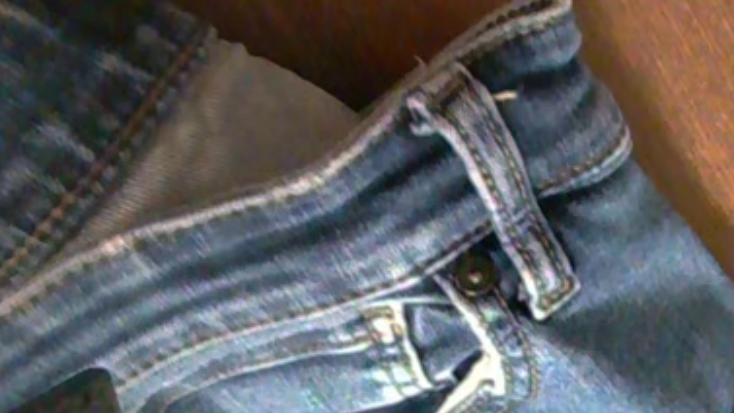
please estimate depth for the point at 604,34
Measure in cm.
around 15.9 cm
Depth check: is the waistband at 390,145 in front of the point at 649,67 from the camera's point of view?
yes
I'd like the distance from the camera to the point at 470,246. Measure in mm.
around 133 mm
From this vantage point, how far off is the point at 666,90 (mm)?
around 167 mm
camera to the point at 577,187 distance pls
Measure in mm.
around 133 mm
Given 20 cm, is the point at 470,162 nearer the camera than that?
yes
